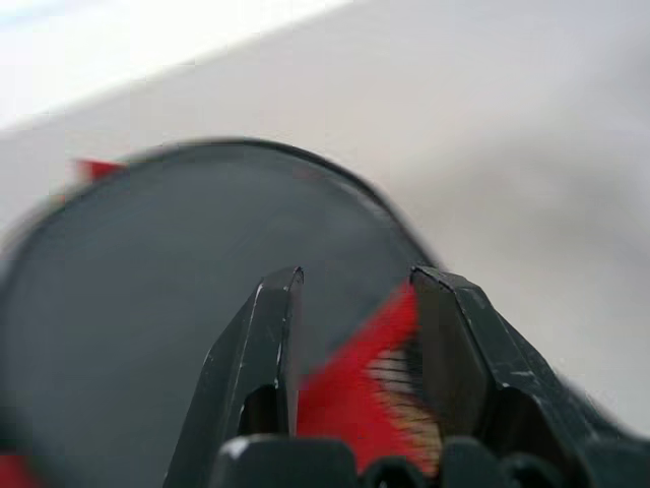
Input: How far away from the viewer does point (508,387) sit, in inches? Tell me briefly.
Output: The camera is separated from point (508,387) by 2.5 inches.
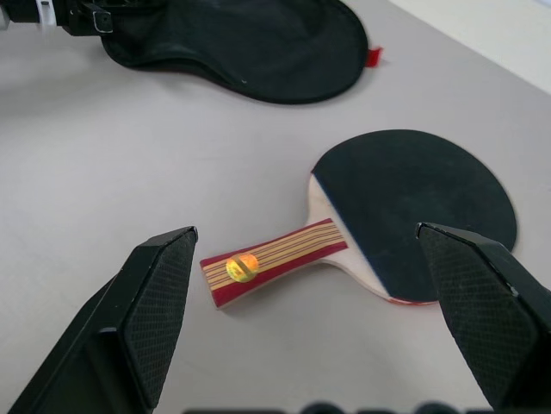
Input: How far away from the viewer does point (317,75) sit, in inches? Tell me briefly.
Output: The camera is separated from point (317,75) by 13.0 inches.
